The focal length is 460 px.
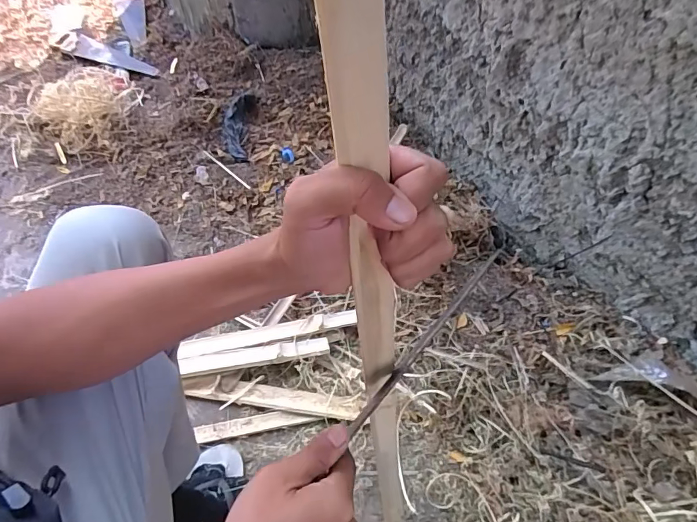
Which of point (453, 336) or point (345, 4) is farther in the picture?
point (453, 336)

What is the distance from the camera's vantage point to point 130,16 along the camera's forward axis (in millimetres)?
1633

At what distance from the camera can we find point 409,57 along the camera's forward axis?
1.09m

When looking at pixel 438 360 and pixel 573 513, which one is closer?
pixel 573 513

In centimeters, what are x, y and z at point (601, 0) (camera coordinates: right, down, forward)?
(35.8, -37.1, 69.5)

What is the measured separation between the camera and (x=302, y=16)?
1392 millimetres

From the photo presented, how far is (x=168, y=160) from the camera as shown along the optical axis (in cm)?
117.6

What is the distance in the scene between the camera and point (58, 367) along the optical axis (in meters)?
0.31

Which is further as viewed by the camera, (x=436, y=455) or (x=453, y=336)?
(x=453, y=336)

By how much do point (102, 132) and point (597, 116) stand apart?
1.15m

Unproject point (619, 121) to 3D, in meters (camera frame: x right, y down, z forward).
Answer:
(0.416, -0.215, 0.746)

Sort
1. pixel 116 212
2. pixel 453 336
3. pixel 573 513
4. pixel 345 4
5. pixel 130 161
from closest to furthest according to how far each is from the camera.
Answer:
pixel 345 4, pixel 116 212, pixel 573 513, pixel 453 336, pixel 130 161

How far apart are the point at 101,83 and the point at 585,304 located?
4.297ft

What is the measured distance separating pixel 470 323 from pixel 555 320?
0.493 feet

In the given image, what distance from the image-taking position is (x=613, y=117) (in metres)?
0.75

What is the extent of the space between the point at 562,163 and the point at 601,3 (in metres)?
0.25

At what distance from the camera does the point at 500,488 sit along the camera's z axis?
702 millimetres

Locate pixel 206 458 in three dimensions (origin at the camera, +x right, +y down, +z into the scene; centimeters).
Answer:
(-23.3, 32.4, 71.9)

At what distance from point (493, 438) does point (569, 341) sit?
0.762 feet

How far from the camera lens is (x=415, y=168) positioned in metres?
0.24

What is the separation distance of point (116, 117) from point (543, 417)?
4.184ft

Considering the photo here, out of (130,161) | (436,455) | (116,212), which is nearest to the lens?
(116,212)

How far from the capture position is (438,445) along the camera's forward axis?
2.515 ft
